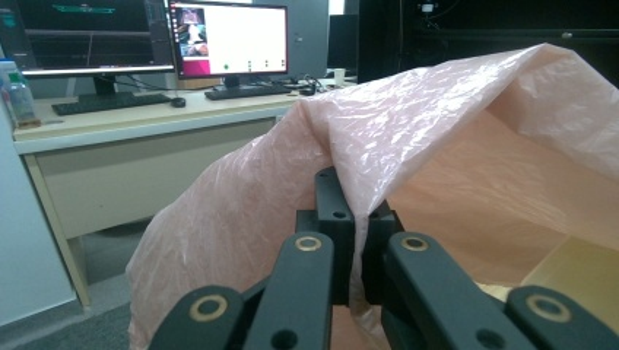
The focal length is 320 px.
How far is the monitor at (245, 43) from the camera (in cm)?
168.9
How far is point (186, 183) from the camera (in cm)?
136.4
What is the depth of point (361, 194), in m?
0.082
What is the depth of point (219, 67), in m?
1.618
